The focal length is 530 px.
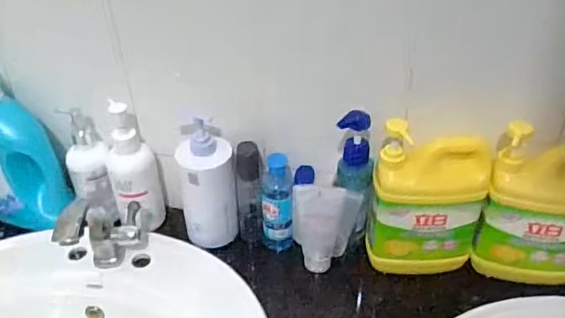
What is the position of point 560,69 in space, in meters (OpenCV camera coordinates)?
(0.336, -0.107, 0.637)

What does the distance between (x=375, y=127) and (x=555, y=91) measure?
226 mm

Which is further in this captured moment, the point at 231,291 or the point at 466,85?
the point at 231,291

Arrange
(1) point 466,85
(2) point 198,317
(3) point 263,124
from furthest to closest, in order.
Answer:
(3) point 263,124 → (2) point 198,317 → (1) point 466,85

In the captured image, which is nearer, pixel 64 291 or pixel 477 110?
pixel 477 110

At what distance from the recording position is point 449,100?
0.687 metres

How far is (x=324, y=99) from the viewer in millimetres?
772

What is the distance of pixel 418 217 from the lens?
70.2 cm

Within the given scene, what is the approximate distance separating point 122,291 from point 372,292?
0.398m

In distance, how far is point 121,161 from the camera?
77.5 centimetres

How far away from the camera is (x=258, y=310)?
71.7 cm

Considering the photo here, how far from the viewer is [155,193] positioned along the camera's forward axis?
82.4 cm

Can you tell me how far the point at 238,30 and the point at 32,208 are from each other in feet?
1.393

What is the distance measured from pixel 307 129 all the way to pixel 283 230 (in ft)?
0.513

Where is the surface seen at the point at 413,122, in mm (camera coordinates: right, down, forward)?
(174, -48, 703)

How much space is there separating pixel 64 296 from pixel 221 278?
0.236m

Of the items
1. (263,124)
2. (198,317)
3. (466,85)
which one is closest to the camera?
(466,85)

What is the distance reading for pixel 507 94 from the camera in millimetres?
666

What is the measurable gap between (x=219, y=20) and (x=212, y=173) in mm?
259

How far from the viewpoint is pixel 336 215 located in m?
0.729

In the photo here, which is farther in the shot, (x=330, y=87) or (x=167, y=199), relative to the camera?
(x=167, y=199)

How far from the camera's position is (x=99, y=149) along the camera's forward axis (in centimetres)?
80.8

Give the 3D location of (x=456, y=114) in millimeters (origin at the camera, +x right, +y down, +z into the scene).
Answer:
(227, -58, 690)
